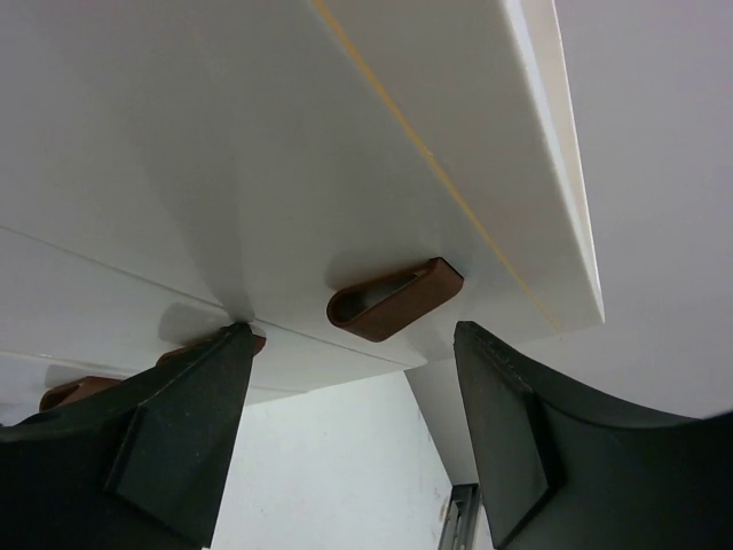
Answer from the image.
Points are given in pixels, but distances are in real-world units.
The point at 191,128 and the point at 592,418 are 7.8 centimetres apart.
The point at 284,258 has a depth from the camera of 11.6 centimetres.
The distance from the camera to the point at 100,362 is 15.9 centimetres.
